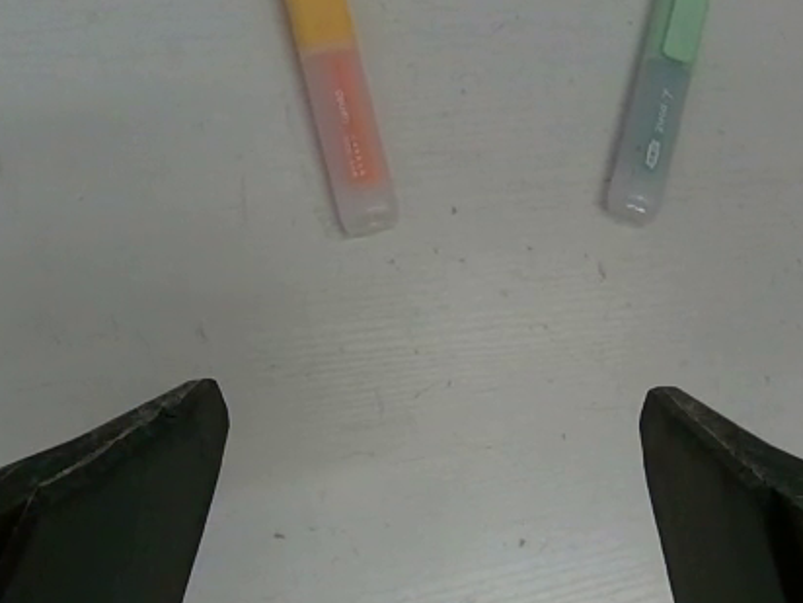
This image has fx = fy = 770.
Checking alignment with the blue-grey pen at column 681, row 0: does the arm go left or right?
right

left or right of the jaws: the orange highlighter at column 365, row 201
left

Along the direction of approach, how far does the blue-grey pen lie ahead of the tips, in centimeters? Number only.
24.5

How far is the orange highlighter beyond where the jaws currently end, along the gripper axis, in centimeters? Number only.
14.7

